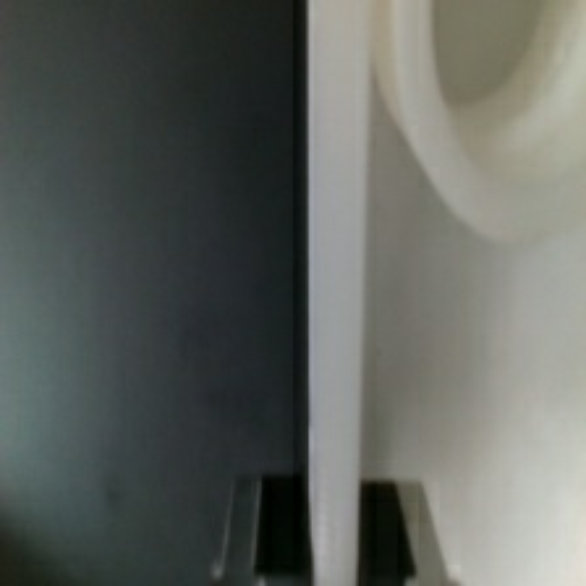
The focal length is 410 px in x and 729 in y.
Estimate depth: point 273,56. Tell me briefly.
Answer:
9.0 cm, roughly.
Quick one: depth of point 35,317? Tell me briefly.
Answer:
Somewhere near 11.0 cm.
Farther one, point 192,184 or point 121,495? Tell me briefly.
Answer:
The more distant is point 121,495.
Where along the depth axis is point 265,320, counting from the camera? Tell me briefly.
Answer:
Maybe 10.4 cm.
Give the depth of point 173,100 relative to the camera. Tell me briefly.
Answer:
Estimated at 9.4 cm.
